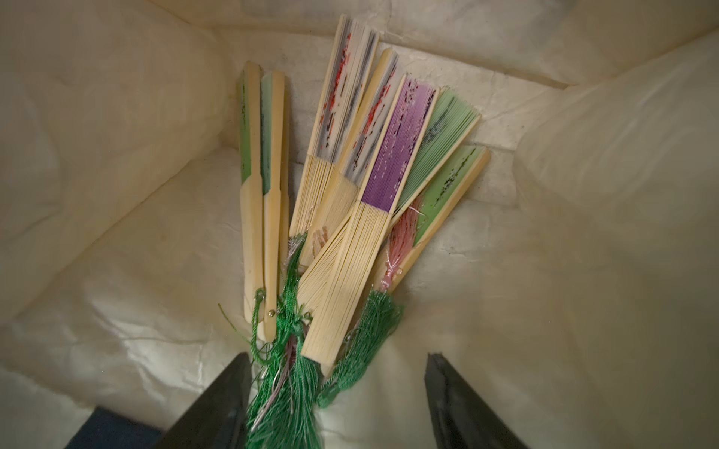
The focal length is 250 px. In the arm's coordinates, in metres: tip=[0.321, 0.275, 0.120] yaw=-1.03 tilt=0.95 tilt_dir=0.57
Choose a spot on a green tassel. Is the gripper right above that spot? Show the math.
Green tassel: at (380, 317)
Spot straight below the gripper: (351, 368)
Gap right in the image ≈ 0.019 m
Gap up in the image ≈ 0.028 m
Image right, in the arm's axes = (cos(yaw), sin(yaw)) = (cos(-1.03), sin(-1.03)) = (0.515, -0.857)
Image up, in the arm's axes = (-sin(yaw), cos(yaw)) = (0.857, 0.515)
Move = gap right * image right + gap up * image up = 0.019 * (0.515, -0.857) + 0.028 * (0.857, 0.515) = (0.034, -0.002) m
Target = tip + move = (0.321, 0.275) + (0.034, -0.002) = (0.355, 0.273) m
Length of the move = sqrt(0.034^2 + (-0.002)^2) = 0.034 m
Lined up (within 0.02 m)? 0.034 >= 0.02, so no
